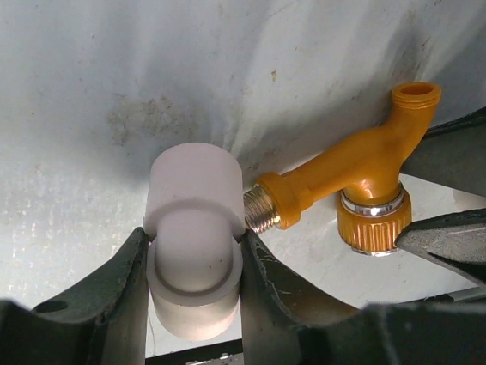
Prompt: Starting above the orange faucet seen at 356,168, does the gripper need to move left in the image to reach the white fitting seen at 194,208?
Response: yes

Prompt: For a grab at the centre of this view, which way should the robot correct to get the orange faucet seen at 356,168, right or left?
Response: right

